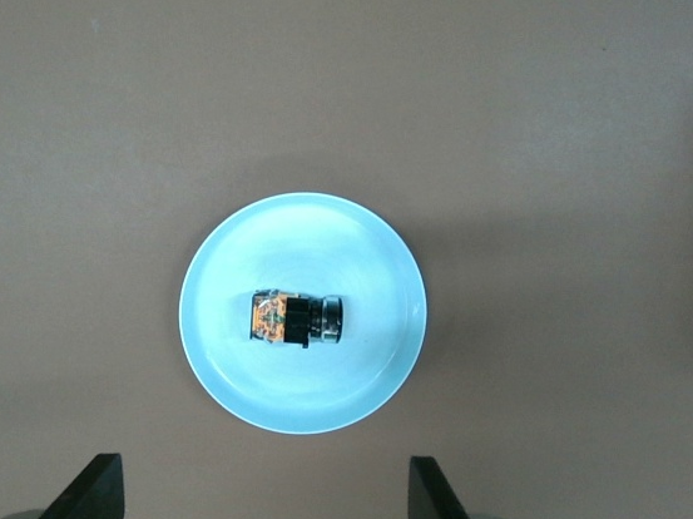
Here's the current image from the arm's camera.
The plate at pixel (374, 251) is on the left or the right of the end effector? Answer: Right
How far would the fingers have to move in a straight line to touch the switch at pixel (295, 319)? Round it. Answer: About 19 centimetres
Forward gap along the tool axis between gripper tips and the plate at pixel (374, 251)? Round it. Answer: About 21 centimetres
Looking through the gripper camera, what's the vertical distance between the gripper's aim line and the plate at pixel (374, 251)? Round it. Answer: Up: 8 centimetres
